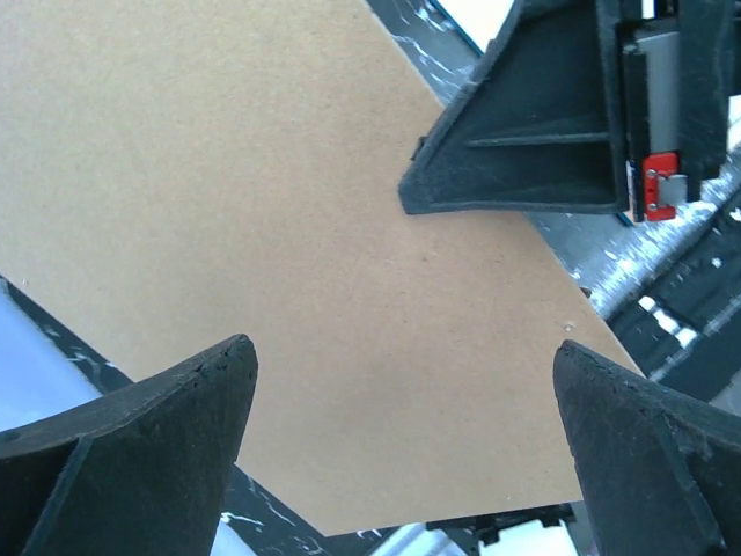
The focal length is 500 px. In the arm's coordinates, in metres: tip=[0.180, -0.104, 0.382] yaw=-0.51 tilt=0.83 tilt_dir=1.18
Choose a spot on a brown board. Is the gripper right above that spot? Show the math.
Brown board: at (173, 139)
Where the gripper would land: (427, 313)
Error right in the picture: about -0.105 m
Error up in the picture: about 0.075 m
Picture right, in the arm's axes = (cos(yaw), sin(yaw)) = (cos(-0.51), sin(-0.51)) = (0.873, -0.488)
Picture up, in the arm's axes = (-sin(yaw), cos(yaw)) = (0.488, 0.873)
Move = error right * picture right + error up * picture up = -0.105 * (0.873, -0.488) + 0.075 * (0.488, 0.873) = (-0.055, 0.117) m
Goal = tip + move = (0.180, -0.104) + (-0.055, 0.117) = (0.125, 0.013) m
Distance to move = sqrt((-0.055)^2 + 0.117^2) = 0.129 m
Lined up (within 0.02 m)? 0.129 >= 0.02, so no
